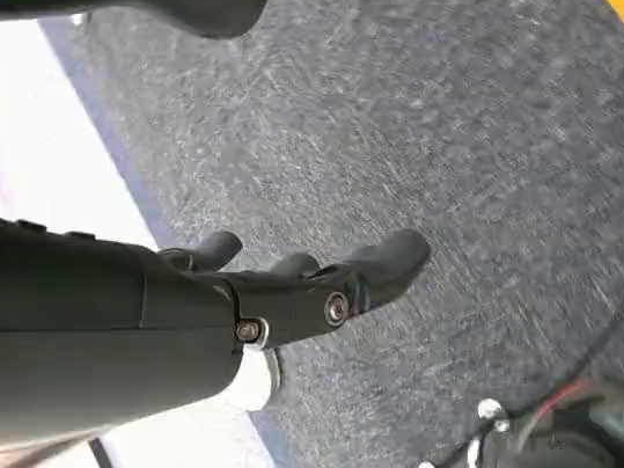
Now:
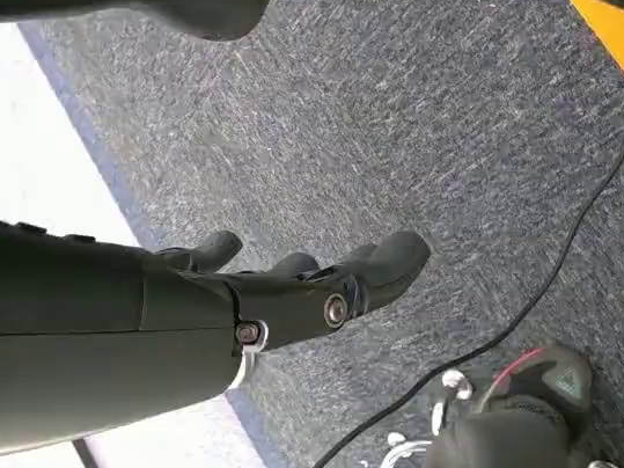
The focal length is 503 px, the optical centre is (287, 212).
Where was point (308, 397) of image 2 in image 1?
[335, 422]
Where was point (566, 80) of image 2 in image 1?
[617, 100]
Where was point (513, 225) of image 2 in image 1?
[556, 250]
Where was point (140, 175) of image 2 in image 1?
[167, 192]
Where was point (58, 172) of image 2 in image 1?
[86, 186]
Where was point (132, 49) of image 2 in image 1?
[162, 66]
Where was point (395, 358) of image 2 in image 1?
[427, 385]
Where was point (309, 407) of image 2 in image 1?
[336, 431]
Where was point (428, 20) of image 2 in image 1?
[467, 37]
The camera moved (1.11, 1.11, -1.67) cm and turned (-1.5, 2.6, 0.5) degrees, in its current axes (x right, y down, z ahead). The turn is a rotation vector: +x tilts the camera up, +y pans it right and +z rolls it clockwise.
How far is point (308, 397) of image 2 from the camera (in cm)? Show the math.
Same point in image 1: (335, 422)
Lens distortion: small
Without the rotation = (335, 422) rotated by (1.5, -2.6, -0.5) degrees = (313, 406)
Parallax in y = 406 - 397 = 9 px, too small to triangulate
Depth by eye ≈ 106.4 cm
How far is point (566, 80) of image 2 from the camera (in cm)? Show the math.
Same point in image 1: (617, 100)
Lens distortion: small
Without the rotation = (617, 100) rotated by (1.5, -2.6, -0.5) degrees = (586, 87)
Parallax in x = 586 - 566 = 20 px
Pixels from centre = 586 - 287 = 299 px
Depth = (focal length * move right - pixels from centre * move ahead) / parallax = (503 * 1.11 - 299 * (-1.67)) / 20 = (558.33 - (-499.33)) / 20 = 1057.66 / 20 = 52.9 cm
